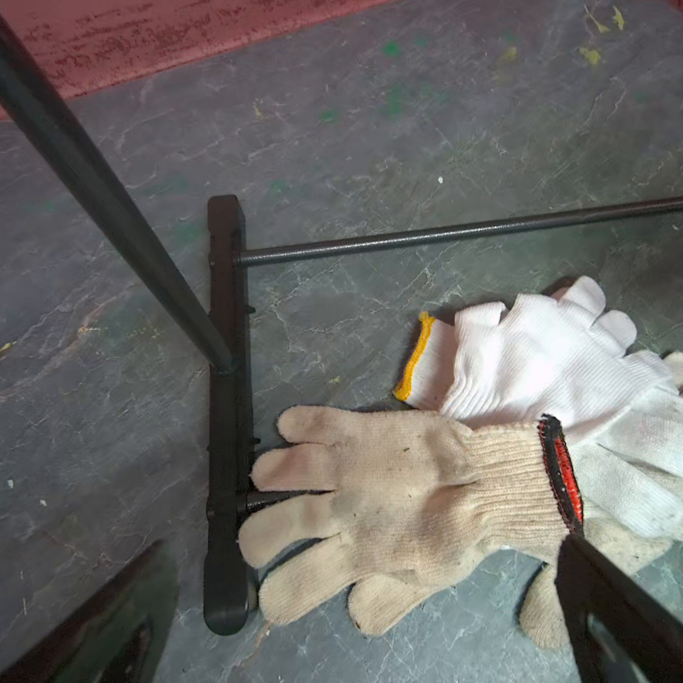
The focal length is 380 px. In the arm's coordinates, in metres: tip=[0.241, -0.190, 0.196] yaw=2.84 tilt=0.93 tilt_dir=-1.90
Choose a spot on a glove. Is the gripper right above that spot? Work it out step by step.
Glove: at (440, 492)
Spot straight below the gripper: (358, 547)
Gap right in the picture ~ 0.053 m
Gap up in the picture ~ 0.030 m
Picture right, in the arm's axes = (cos(yaw), sin(yaw)) = (cos(2.84), sin(2.84)) = (-0.955, 0.297)
Picture up, in the arm's axes = (-sin(yaw), cos(yaw)) = (-0.297, -0.955)
Move = gap right * picture right + gap up * picture up = 0.053 * (-0.955, 0.297) + 0.030 * (-0.297, -0.955) = (-0.060, -0.013) m
Target = tip + move = (0.241, -0.190) + (-0.060, -0.013) = (0.181, -0.203) m
Length of the move = sqrt((-0.060)**2 + (-0.013)**2) = 0.061 m
Lined up (within 0.02 m)? 0.061 >= 0.02, so no
